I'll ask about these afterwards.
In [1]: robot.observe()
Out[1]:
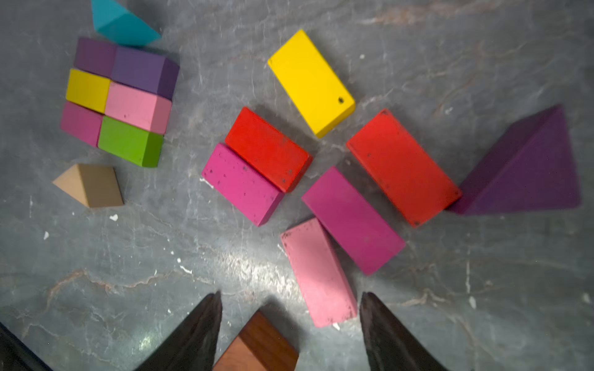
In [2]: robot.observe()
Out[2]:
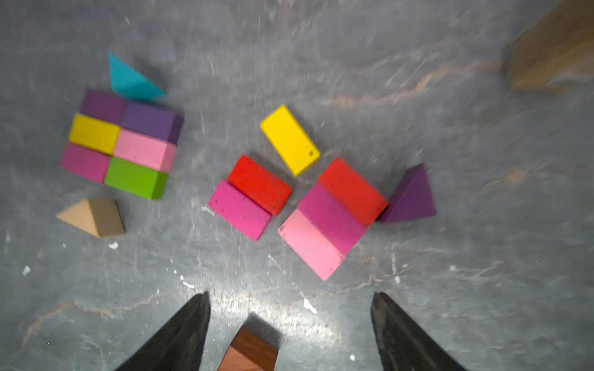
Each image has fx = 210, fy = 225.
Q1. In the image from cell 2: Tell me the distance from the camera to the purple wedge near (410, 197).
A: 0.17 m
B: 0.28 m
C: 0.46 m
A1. A

